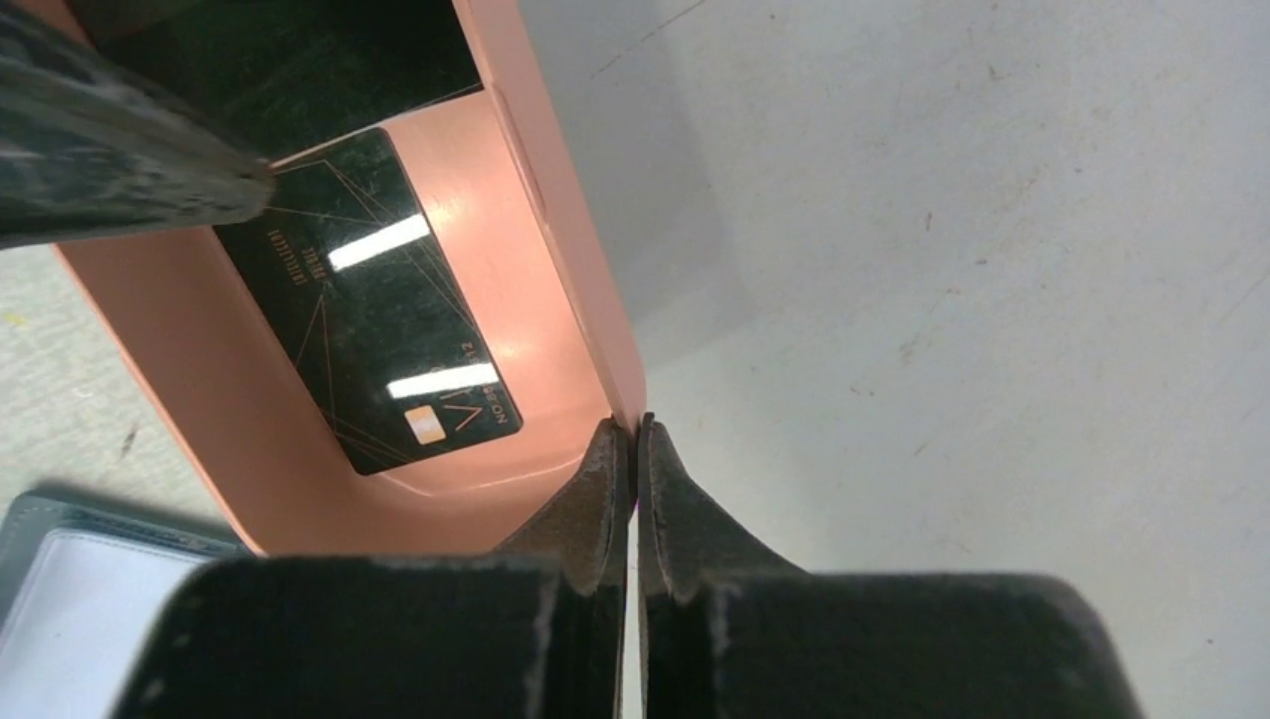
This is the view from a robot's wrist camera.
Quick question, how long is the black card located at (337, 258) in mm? 82
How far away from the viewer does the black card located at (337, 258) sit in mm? 157
